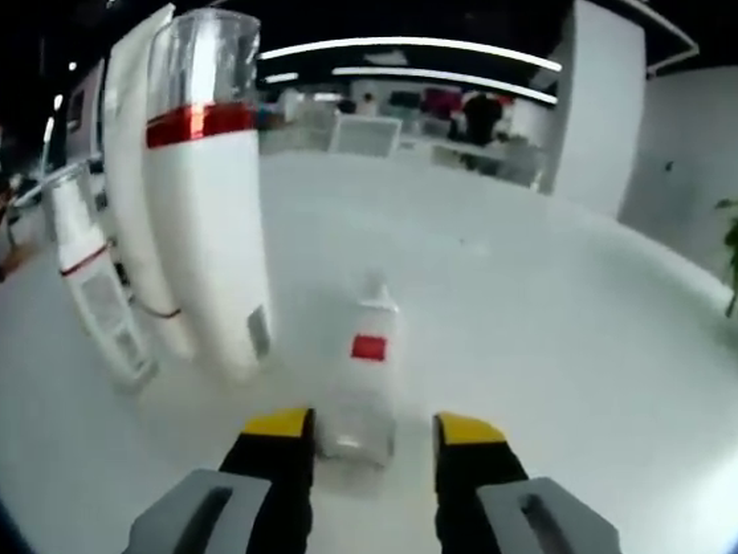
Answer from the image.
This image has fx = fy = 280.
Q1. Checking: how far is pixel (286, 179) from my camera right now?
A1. 52.3 cm

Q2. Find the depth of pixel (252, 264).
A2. 11.0 cm

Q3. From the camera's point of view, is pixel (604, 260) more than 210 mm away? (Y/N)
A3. Y

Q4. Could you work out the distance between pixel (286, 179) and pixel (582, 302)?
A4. 53.0 cm

